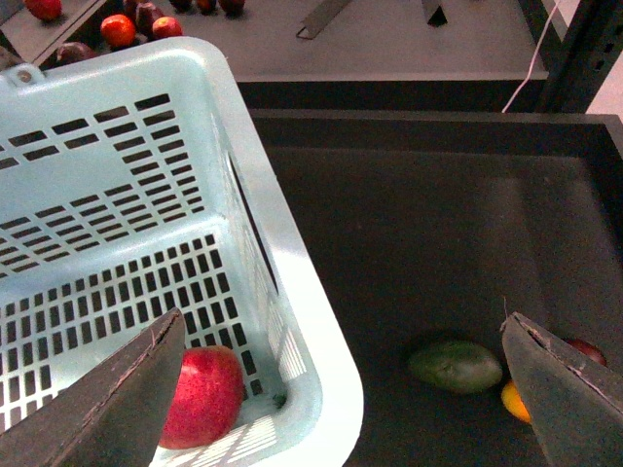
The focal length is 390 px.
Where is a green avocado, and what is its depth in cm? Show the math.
Pixel: (457, 365)
Endpoints: (412, 354), (501, 376)
Span in the image = sqrt((501 - 412)**2 + (376 - 354)**2) = 92 px
True span ~ 9.9 cm
Distance from the camera = focal length * true span / span in the image = 390 * 9.9 / 92 = 42.0 cm
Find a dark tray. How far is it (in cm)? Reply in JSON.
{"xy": [438, 244], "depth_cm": 58.7}
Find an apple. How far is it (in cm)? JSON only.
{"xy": [205, 394], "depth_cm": 27.7}
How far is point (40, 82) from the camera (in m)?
0.253
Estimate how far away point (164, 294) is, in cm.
38.6
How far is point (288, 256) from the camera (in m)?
0.194
